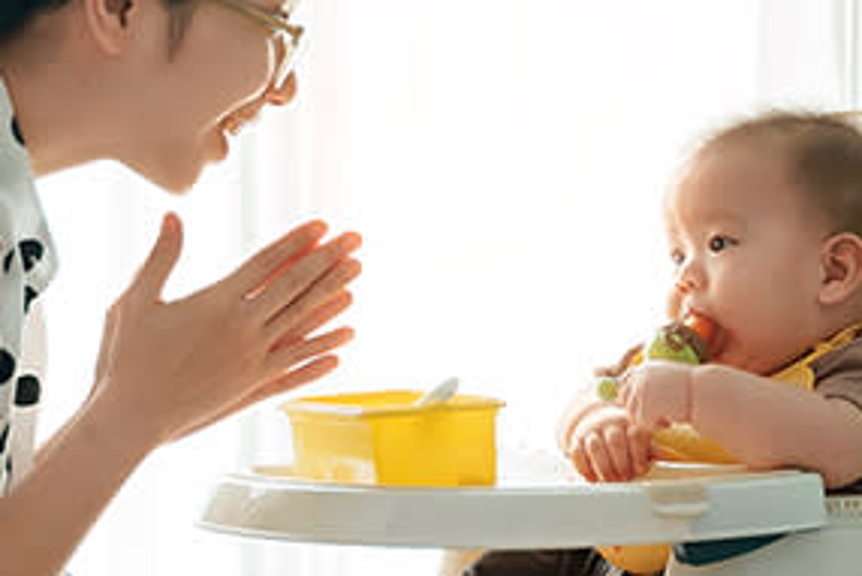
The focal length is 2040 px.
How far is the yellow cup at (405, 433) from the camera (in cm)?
132.7
